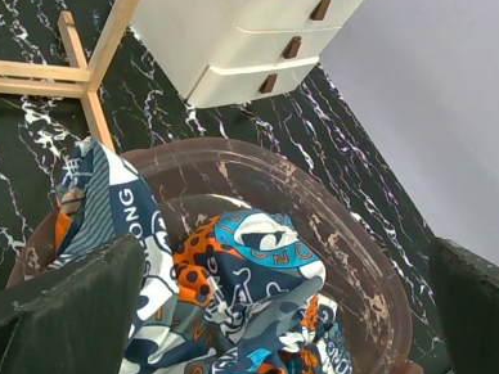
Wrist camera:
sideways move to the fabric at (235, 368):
left by 44 mm
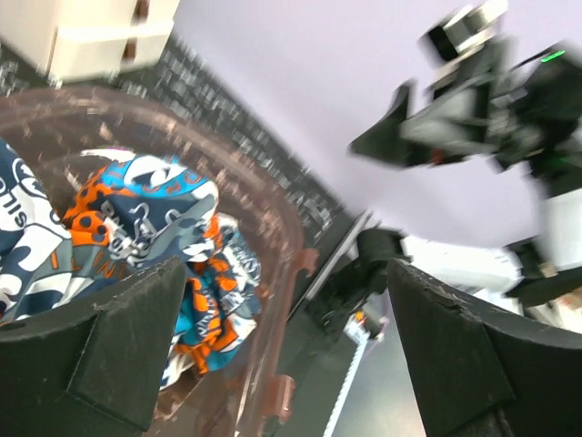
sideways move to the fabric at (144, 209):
left by 158 mm
